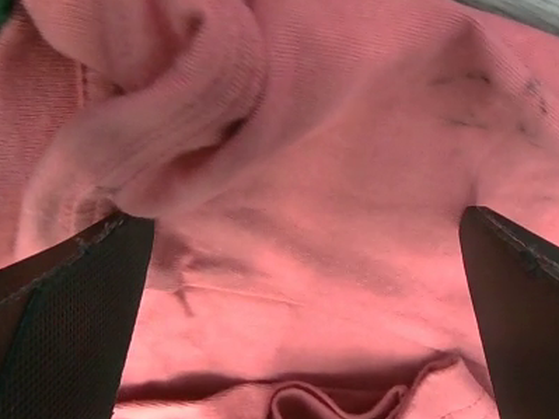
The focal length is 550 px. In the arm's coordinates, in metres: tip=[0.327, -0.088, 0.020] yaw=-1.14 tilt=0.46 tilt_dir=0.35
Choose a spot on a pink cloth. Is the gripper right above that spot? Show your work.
Pink cloth: at (304, 114)
Spot straight below the gripper: (311, 216)
Offset right in the image ≈ -0.003 m
Offset up in the image ≈ 0.038 m
Image right, in the arm's axes = (cos(yaw), sin(yaw)) = (cos(-1.14), sin(-1.14)) = (0.418, -0.909)
Image up, in the arm's axes = (-sin(yaw), cos(yaw)) = (0.909, 0.418)
Move = offset right * image right + offset up * image up = -0.003 * (0.418, -0.909) + 0.038 * (0.909, 0.418) = (0.033, 0.019) m
Target = tip + move = (0.327, -0.088) + (0.033, 0.019) = (0.360, -0.069) m
Length of the move = sqrt(0.033^2 + 0.019^2) = 0.038 m
Lined up (within 0.02 m)? 0.038 >= 0.02, so no
